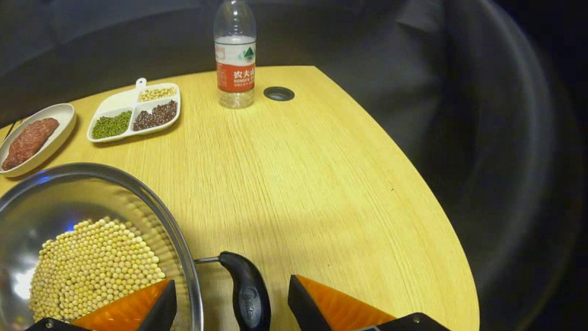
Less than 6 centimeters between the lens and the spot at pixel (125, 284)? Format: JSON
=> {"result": false}
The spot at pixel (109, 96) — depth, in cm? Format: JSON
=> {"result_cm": 32.8}
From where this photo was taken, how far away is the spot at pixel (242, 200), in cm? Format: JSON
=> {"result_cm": 22.7}
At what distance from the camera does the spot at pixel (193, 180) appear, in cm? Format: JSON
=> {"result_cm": 23.8}
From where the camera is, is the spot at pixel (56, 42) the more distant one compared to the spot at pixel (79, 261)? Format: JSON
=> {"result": true}
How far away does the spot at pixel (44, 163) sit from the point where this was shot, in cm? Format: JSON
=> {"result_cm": 21.3}
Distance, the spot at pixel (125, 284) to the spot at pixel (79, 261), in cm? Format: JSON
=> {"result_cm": 6.2}
